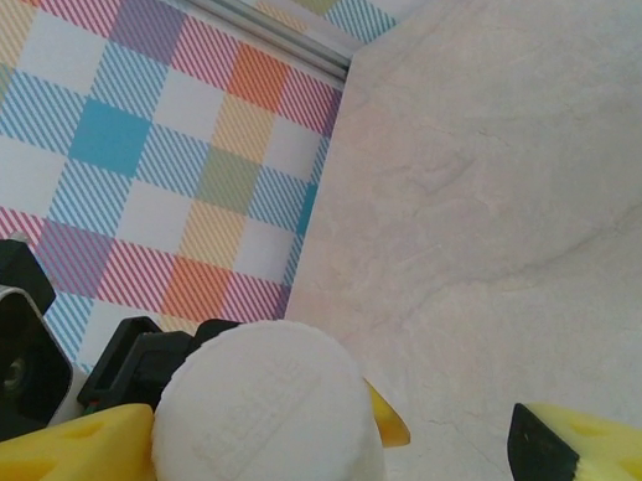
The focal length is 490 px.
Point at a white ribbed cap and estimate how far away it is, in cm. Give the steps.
Position in the image: (267, 446)
Endpoints: (154, 430), (377, 430)
Span in the image = 377 − 154 = 223 px
Real span ≈ 4.0 cm
Distance = focal length × real span / span in the image = 490 × 4.0 / 223 = 8.8 cm
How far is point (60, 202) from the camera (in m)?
0.644
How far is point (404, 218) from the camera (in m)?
0.524
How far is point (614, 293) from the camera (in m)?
0.304
